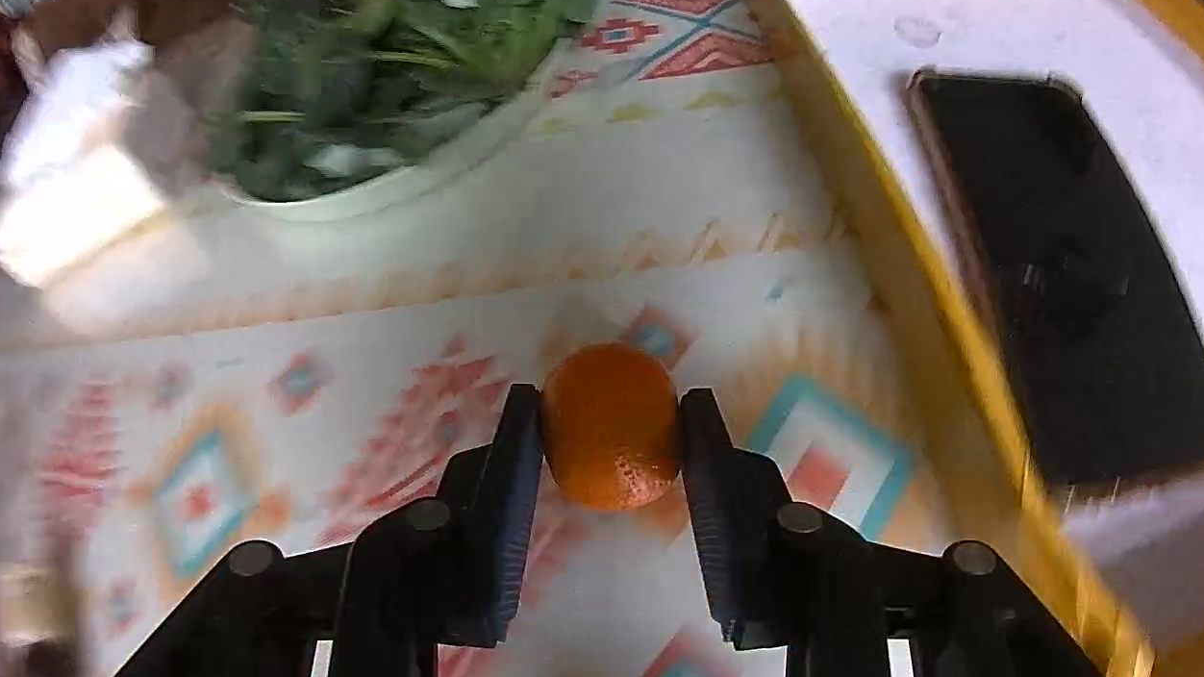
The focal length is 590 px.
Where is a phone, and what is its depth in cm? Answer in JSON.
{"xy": [1081, 300], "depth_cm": 12.3}
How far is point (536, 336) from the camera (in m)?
0.17
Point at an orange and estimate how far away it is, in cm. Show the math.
Location: (611, 404)
Edge pixels: (602, 344), (617, 510)
Size in pixels = √((617 − 602)² + (510 − 344)²) = 167 px
Real size ≈ 3.4 cm
Distance = focal length × real size / size in pixels = 590 × 3.4 / 167 = 12.0 cm
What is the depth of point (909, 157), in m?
0.18
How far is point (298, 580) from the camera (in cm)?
6.5
